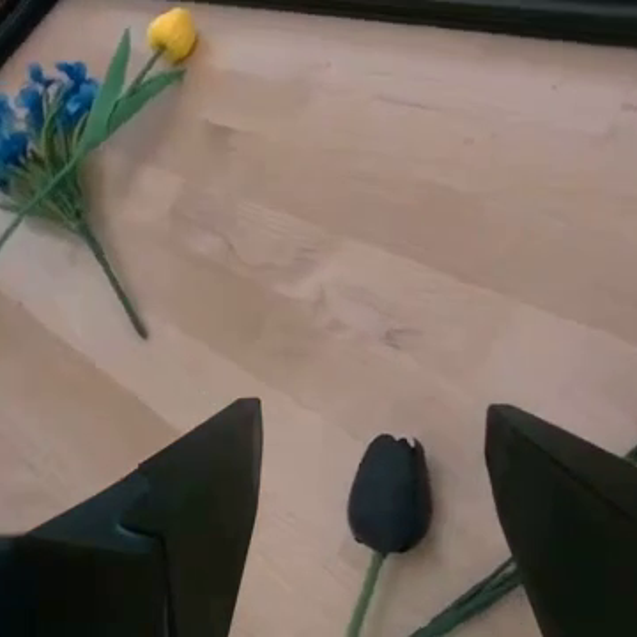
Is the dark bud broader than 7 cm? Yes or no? No
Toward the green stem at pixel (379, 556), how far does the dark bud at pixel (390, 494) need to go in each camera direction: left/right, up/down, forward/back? 0.3 cm to the left, 2.9 cm down and 1.0 cm forward
